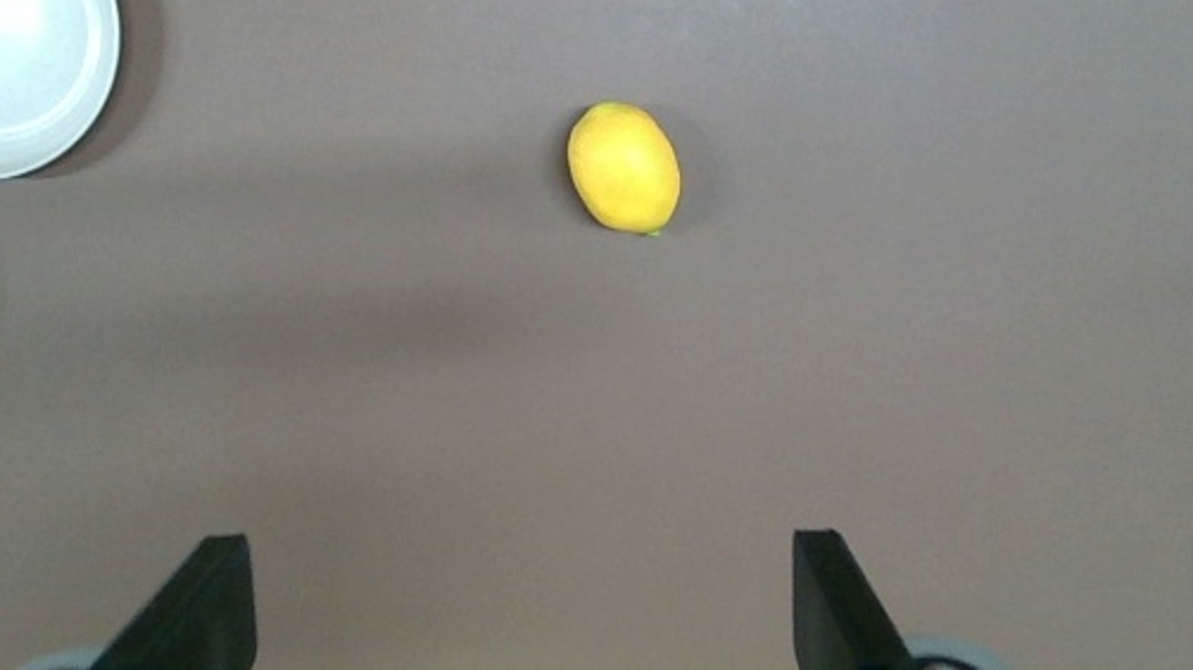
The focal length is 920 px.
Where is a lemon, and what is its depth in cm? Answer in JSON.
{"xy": [623, 169], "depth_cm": 54.1}
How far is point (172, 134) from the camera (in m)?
0.594
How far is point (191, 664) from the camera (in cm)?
12.4
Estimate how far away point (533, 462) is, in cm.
63.0
